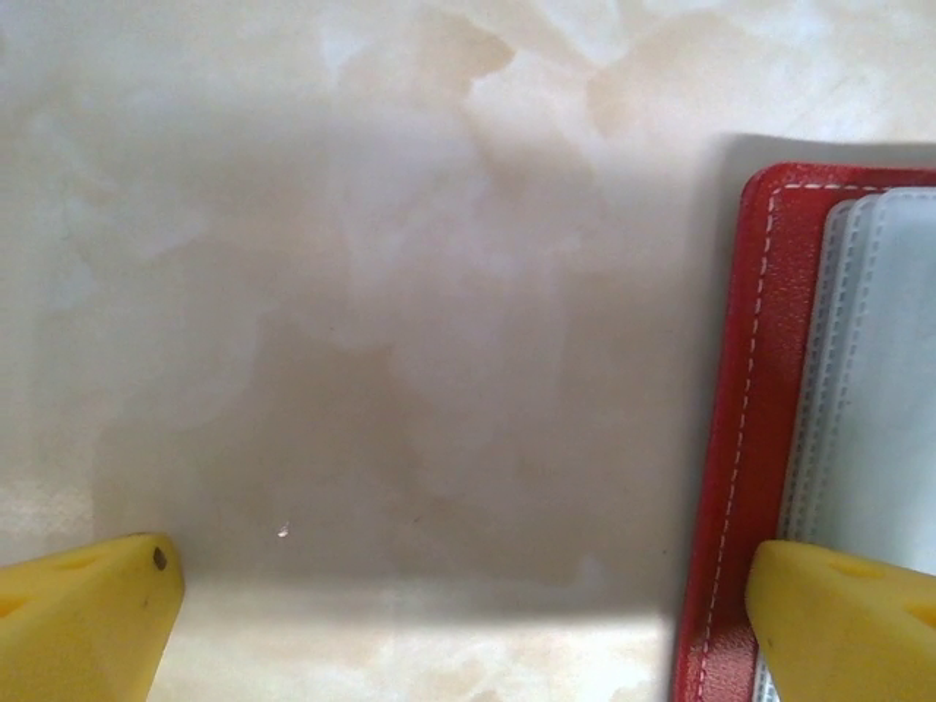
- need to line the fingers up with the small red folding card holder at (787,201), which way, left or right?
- right
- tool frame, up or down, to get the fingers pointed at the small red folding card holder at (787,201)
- up
